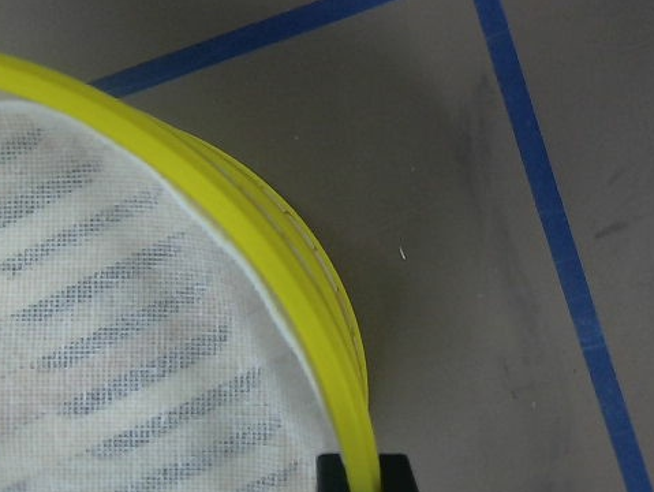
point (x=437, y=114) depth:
251mm.
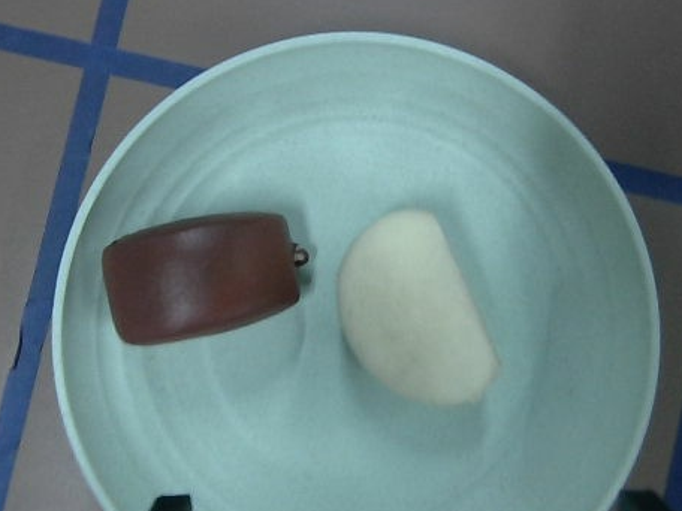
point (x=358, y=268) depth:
220mm.
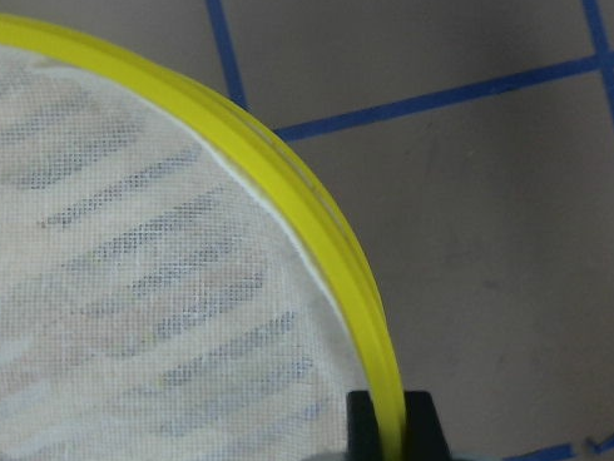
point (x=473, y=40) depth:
362mm.
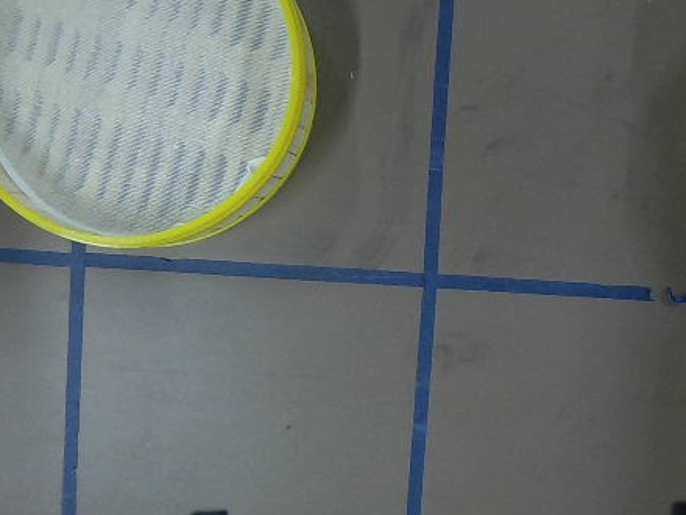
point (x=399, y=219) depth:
495mm.
